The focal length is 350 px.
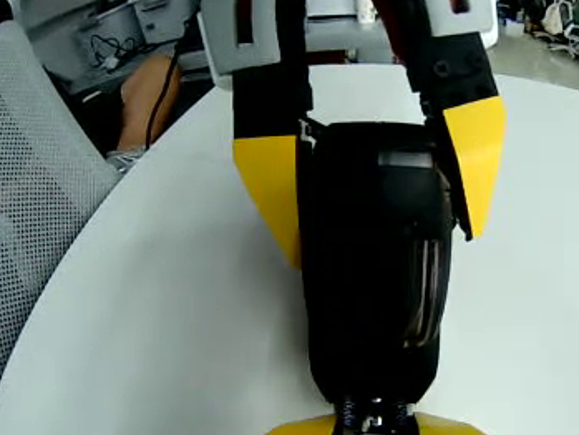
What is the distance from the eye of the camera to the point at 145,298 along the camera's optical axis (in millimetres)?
181

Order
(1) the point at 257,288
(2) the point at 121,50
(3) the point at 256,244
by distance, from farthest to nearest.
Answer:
(2) the point at 121,50, (3) the point at 256,244, (1) the point at 257,288

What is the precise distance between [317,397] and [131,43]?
61.29 inches

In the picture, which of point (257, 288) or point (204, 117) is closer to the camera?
point (257, 288)

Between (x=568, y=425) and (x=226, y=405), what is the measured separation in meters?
0.142

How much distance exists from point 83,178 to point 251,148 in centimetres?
23.7

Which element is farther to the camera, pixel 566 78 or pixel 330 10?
pixel 566 78

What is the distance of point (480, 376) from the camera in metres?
0.117

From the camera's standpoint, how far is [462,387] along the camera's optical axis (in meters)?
0.116

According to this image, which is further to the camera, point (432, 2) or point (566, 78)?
point (566, 78)

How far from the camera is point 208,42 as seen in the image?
10.4 cm

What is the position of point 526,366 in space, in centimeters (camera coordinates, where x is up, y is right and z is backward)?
(-6.3, 9.9, -11.5)

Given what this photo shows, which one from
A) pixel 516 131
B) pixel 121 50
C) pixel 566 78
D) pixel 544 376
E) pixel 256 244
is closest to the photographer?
pixel 544 376

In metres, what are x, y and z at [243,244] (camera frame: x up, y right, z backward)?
(-0.015, -0.027, -0.200)

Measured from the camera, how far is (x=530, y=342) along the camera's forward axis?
0.401 feet

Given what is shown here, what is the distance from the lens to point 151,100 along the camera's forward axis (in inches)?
31.93

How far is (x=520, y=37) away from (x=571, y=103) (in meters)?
5.250

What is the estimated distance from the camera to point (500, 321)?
0.134 m

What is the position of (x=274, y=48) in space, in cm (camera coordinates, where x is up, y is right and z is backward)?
(5.2, -0.7, -10.0)

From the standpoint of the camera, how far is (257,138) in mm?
108

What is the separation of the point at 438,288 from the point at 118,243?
0.679ft

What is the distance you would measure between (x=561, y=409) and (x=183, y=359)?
168 millimetres

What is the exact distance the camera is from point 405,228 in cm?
9.3
